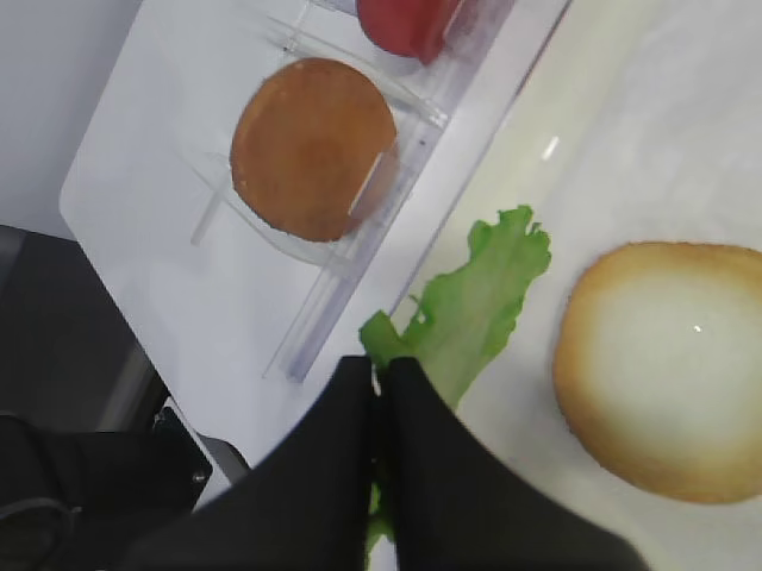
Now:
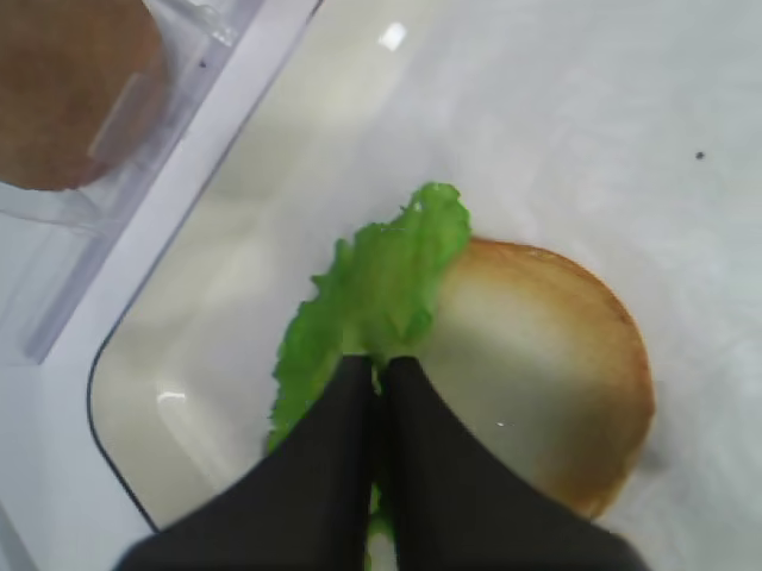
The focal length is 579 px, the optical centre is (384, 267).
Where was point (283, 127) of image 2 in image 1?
[497, 178]
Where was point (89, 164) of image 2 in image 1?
[347, 221]
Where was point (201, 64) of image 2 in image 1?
[421, 142]
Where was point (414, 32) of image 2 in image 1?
[600, 96]
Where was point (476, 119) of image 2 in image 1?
[661, 153]
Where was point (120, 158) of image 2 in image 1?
[365, 216]
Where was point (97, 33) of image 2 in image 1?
[358, 127]
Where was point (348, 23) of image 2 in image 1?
[546, 96]
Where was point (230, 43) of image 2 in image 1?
[442, 124]
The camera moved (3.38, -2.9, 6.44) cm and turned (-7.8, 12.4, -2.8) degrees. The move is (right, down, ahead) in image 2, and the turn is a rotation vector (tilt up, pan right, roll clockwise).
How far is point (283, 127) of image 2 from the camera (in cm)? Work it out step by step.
Match in image 1: (497, 178)
Lens distortion: small
Corrected for the turn = (497, 178) rotated by (7.8, -12.4, 2.8) degrees = (378, 100)
Parallax in x = 378 - 283 = 95 px
Pixels from centre = 378 - 384 = -6 px
Depth = (focal length * move right - pixels from centre * move ahead) / parallax = (579 * 3.38 - (-6) * 6.44) / 95 = (1957.02 - (-38.64)) / 95 = 1995.66 / 95 = 21.0 cm
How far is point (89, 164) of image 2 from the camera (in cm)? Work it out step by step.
Match in image 1: (347, 221)
Lens distortion: small
Corrected for the turn = (347, 221) rotated by (7.8, -12.4, 2.8) degrees = (219, 132)
Parallax in x = 219 - 89 = 130 px
Pixels from centre = 219 - 384 = -165 px
Depth = (focal length * move right - pixels from centre * move ahead) / parallax = (579 * 3.38 - (-165) * 6.44) / 130 = (1957.02 - (-1062.6)) / 130 = 3019.62 / 130 = 23.2 cm
